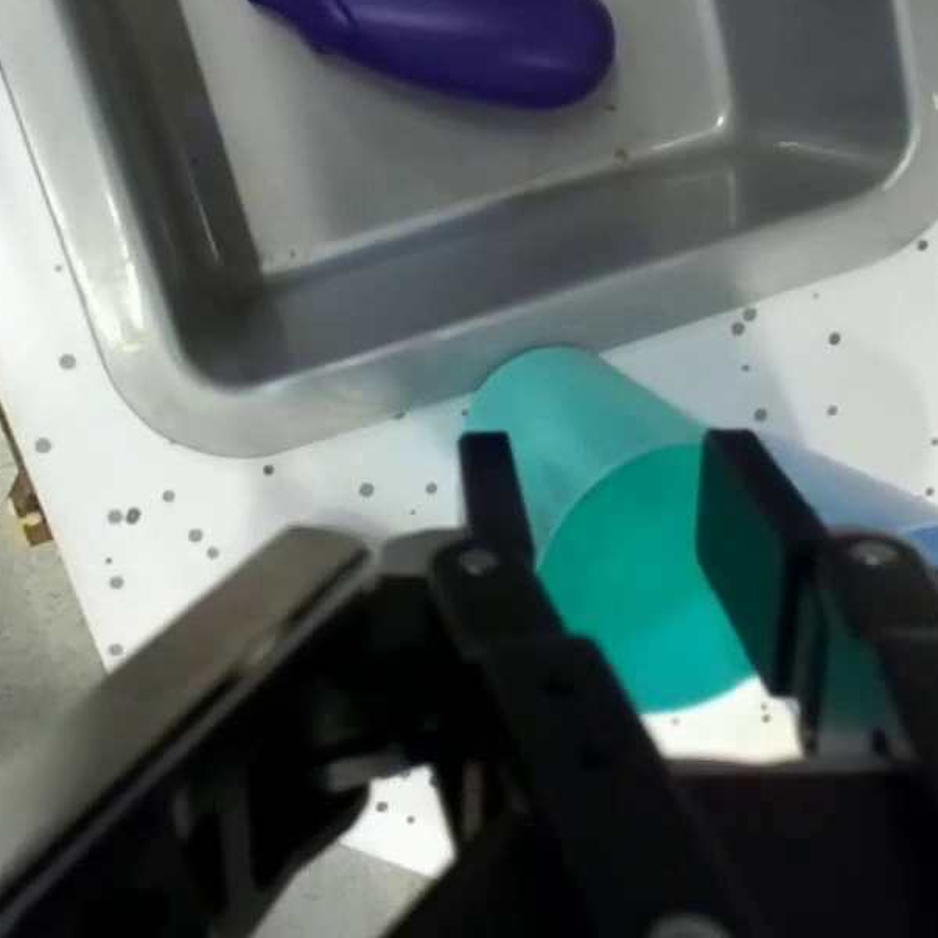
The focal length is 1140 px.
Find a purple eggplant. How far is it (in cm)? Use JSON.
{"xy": [453, 36], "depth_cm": 25.2}
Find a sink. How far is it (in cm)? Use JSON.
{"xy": [406, 394], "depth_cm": 22.2}
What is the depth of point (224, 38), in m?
0.261
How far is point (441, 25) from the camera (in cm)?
25.1
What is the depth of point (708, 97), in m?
0.288
